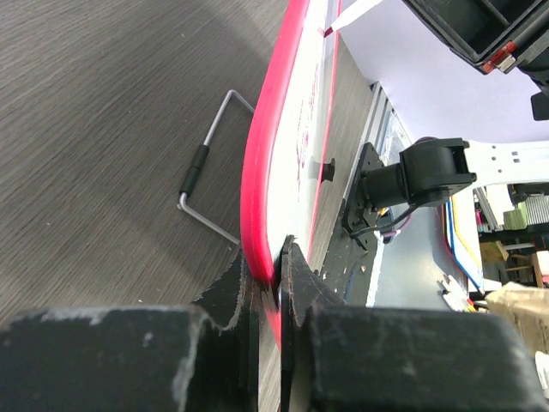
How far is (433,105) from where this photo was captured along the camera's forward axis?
730 millimetres

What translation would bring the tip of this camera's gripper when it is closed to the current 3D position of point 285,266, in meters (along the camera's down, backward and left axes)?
(0.001, 0.041, -0.007)

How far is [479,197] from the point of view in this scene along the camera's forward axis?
1.316 meters

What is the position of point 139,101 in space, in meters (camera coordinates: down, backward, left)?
(-0.086, -0.272, 0.111)

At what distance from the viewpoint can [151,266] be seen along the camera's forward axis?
0.250 meters

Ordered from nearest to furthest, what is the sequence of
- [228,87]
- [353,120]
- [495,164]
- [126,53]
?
1. [126,53]
2. [228,87]
3. [495,164]
4. [353,120]

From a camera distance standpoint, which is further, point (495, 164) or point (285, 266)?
point (495, 164)

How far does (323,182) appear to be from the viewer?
465 millimetres

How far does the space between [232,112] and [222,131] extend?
29 mm

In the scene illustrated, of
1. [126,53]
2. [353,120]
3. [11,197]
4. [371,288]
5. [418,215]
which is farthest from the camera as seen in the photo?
[418,215]

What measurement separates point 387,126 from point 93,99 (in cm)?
60.2

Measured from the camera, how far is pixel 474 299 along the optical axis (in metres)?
0.917

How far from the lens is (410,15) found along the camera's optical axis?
0.603 metres

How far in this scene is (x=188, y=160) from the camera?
0.975ft

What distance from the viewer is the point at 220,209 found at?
1.024 feet

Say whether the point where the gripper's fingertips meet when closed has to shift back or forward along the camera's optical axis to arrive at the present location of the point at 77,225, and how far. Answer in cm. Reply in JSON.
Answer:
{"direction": "forward", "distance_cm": 6.8}

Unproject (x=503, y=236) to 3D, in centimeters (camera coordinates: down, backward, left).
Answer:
(35.4, -414.8, -283.6)

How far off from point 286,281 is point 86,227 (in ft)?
0.590

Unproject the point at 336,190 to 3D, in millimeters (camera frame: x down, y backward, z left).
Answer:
(-26, -487, -89)

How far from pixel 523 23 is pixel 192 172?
250mm

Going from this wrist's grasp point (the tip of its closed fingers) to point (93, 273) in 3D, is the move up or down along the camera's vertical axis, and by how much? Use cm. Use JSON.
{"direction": "down", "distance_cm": 2.5}

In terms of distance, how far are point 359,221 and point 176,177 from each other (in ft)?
0.999

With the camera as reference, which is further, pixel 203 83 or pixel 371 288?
pixel 371 288

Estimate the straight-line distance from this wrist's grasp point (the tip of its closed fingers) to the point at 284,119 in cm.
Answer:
6.6

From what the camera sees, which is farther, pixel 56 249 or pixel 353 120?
pixel 353 120

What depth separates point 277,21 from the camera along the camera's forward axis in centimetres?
46.8

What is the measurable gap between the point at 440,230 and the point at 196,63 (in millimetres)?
728
